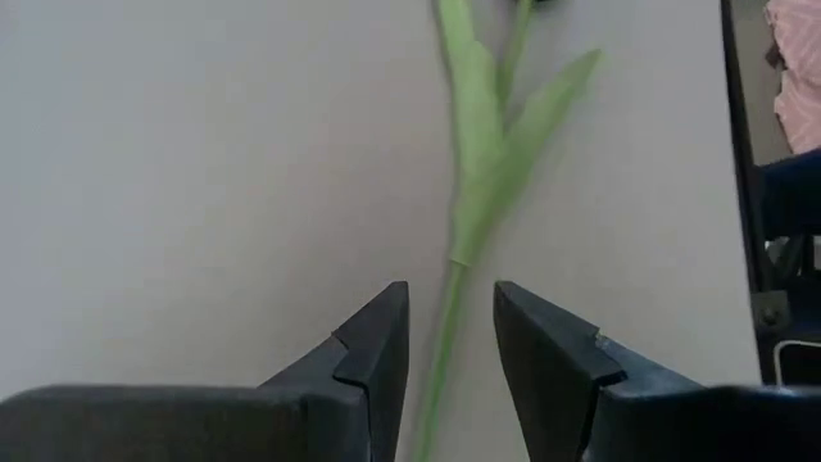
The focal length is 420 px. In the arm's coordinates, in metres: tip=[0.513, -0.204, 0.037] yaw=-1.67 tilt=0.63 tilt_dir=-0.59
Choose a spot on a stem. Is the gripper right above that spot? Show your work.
Stem: pixel (440, 347)
Going straight down, the gripper lands at: (416, 310)
Error right in the image ≈ 0.008 m
Error up in the image ≈ -0.012 m
Image right, in the arm's axes = (cos(yaw), sin(yaw)) = (cos(-1.67), sin(-1.67)) = (-0.099, -0.995)
Image up, in the arm's axes = (-sin(yaw), cos(yaw)) = (0.995, -0.099)
Move = error right × image right + error up × image up = 0.008 × (-0.099, -0.995) + (-0.012) × (0.995, -0.099) = (-0.013, -0.007) m
Goal = tip + move = (0.513, -0.204) + (-0.013, -0.007) = (0.500, -0.211) m
Distance to move = √((-0.013)² + (-0.007)²) = 0.015 m
Lined up (within 0.02 m)? 0.015 < 0.02, so yes
